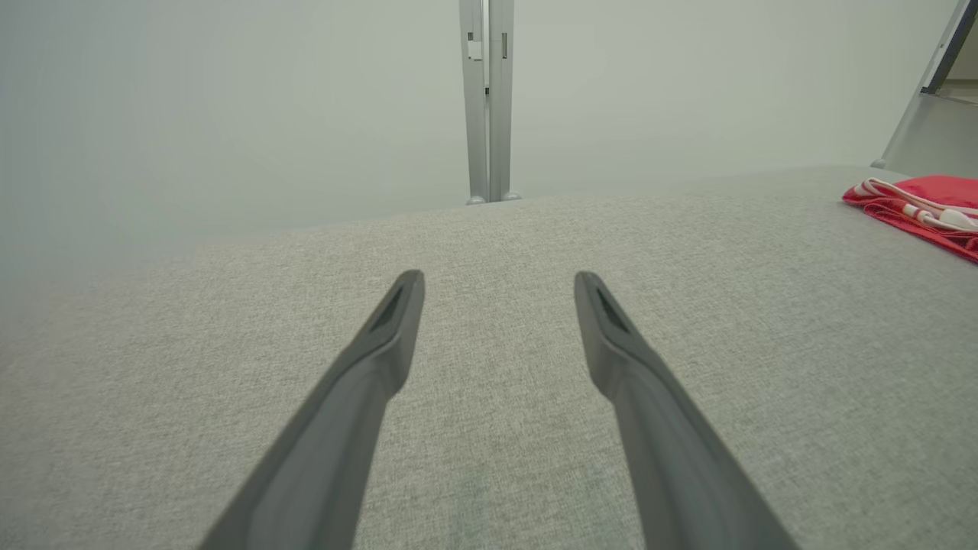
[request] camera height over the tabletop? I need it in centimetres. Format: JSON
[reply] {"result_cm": 15.9}
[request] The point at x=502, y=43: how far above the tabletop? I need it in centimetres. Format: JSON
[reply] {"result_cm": 10.6}
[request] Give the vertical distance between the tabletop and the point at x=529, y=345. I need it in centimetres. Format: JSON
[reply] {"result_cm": 0.0}
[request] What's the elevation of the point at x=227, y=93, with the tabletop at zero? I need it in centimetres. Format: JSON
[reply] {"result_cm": 6.6}
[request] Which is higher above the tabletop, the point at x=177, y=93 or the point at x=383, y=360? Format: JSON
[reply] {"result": "point at x=383, y=360"}
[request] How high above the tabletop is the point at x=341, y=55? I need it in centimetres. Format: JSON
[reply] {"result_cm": 10.3}
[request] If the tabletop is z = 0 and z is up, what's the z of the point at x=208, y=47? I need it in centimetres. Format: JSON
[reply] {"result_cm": 12.4}
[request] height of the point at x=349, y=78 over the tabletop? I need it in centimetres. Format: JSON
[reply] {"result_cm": 7.3}
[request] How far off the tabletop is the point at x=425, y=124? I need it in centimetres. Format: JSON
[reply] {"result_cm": 0.0}
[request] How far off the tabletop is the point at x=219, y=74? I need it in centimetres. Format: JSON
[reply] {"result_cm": 9.1}
